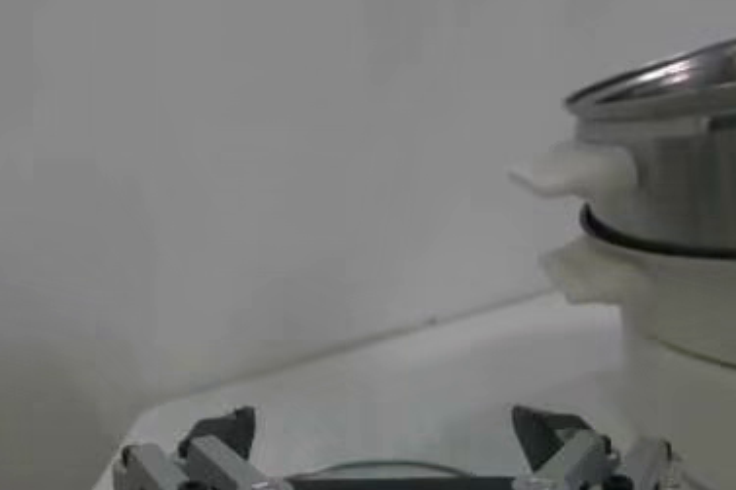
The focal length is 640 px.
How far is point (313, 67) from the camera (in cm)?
63.6
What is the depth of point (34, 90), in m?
0.634
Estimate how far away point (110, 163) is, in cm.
65.4
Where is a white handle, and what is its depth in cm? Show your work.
Pixel: (582, 170)
Endpoints: (528, 167), (637, 175)
Apparent size = √((637 - 528)² + (175 - 167)²) = 109 px
Physical size ≈ 5.7 cm
Distance from the camera = focal length × physical size / apparent size = 640 × 5.7 / 109 = 33.5 cm
